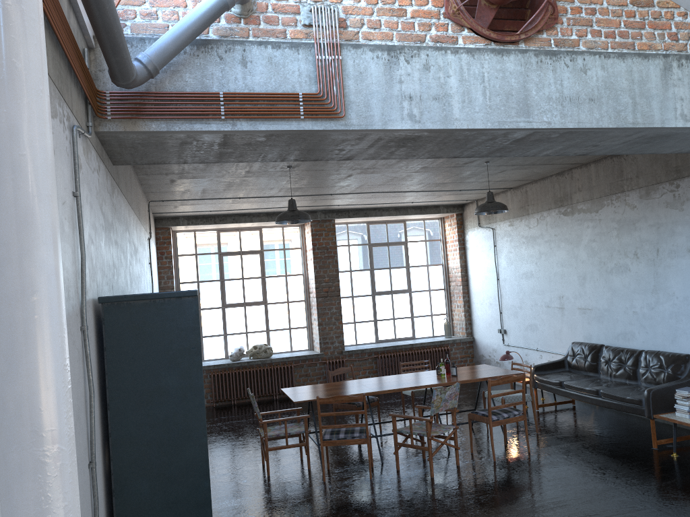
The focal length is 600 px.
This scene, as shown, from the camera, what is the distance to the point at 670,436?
7634 mm

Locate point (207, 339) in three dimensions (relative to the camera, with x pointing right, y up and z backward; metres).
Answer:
(-3.00, -1.77, -13.00)

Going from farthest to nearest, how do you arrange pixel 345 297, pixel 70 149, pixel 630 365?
pixel 345 297 > pixel 630 365 > pixel 70 149

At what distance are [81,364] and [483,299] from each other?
36.2 ft

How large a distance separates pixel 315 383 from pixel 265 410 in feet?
5.79

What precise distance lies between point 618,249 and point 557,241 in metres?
1.52

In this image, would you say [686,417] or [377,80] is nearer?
[377,80]

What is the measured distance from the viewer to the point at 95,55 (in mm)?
4086

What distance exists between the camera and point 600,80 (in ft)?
16.8

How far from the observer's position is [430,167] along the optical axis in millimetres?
8869

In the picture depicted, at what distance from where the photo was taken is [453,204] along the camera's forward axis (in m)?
13.7

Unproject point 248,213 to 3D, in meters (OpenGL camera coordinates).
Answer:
(-2.01, 0.94, -12.54)

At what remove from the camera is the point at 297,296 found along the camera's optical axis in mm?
13571

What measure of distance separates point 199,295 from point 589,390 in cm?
816

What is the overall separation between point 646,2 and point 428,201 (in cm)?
753

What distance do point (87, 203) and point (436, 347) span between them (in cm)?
1067

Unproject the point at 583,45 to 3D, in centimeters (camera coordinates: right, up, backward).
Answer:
(209, 187, -523)

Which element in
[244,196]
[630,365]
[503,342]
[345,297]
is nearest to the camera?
[630,365]

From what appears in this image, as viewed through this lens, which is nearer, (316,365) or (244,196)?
(244,196)

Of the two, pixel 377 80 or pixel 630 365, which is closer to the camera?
pixel 377 80

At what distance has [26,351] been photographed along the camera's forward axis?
3.94 feet

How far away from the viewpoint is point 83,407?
300cm

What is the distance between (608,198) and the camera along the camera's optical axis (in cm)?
909
